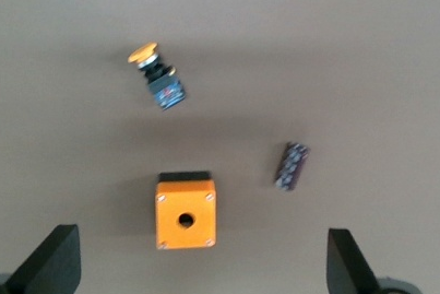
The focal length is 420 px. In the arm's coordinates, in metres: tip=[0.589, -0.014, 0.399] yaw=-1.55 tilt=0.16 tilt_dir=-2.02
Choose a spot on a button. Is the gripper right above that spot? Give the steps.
Button: pixel (156, 73)
Spot straight below the gripper: (180, 74)
Offset right in the image ≈ -0.030 m
Offset up in the image ≈ 0.007 m
Image right, in the arm's axes = (cos(yaw), sin(yaw)) = (cos(-1.55), sin(-1.55)) = (0.021, -1.000)
Image up, in the arm's axes = (-sin(yaw), cos(yaw)) = (1.000, 0.021)
Move = offset right × image right + offset up × image up = -0.030 × (0.021, -1.000) + 0.007 × (1.000, 0.021) = (0.006, 0.030) m
Goal = tip + move = (0.589, -0.014) + (0.006, 0.030) = (0.595, 0.016) m
Distance to move = √(0.006² + 0.030²) = 0.031 m
Lined up (within 0.02 m)? 0.031 ≥ 0.02, so no
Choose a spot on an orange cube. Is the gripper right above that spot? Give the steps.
Orange cube: pixel (185, 214)
Spot straight below the gripper: (180, 74)
Offset right in the image ≈ -0.001 m
Offset up in the image ≈ -0.175 m
Image right, in the arm's axes = (cos(yaw), sin(yaw)) = (cos(-1.55), sin(-1.55)) = (0.021, -1.000)
Image up, in the arm's axes = (-sin(yaw), cos(yaw)) = (1.000, 0.021)
Move = offset right × image right + offset up × image up = -0.001 × (0.021, -1.000) + (-0.175) × (1.000, 0.021) = (-0.175, -0.003) m
Goal = tip + move = (0.589, -0.014) + (-0.175, -0.003) = (0.414, -0.017) m
Distance to move = √((-0.175)² + (-0.003)²) = 0.175 m
Lined up (within 0.02 m)? 0.175 ≥ 0.02, so no
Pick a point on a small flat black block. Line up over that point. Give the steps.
Small flat black block: pixel (293, 164)
Spot straight below the gripper: (180, 74)
Offset right in the image ≈ 0.146 m
Offset up in the image ≈ -0.125 m
Image right, in the arm's axes = (cos(yaw), sin(yaw)) = (cos(-1.55), sin(-1.55)) = (0.021, -1.000)
Image up, in the arm's axes = (-sin(yaw), cos(yaw)) = (1.000, 0.021)
Move = offset right × image right + offset up × image up = 0.146 × (0.021, -1.000) + (-0.125) × (1.000, 0.021) = (-0.122, -0.149) m
Goal = tip + move = (0.589, -0.014) + (-0.122, -0.149) = (0.467, -0.163) m
Distance to move = √((-0.122)² + (-0.149)²) = 0.193 m
Lined up before moving (within 0.02 m)? 0.193 ≥ 0.02, so no
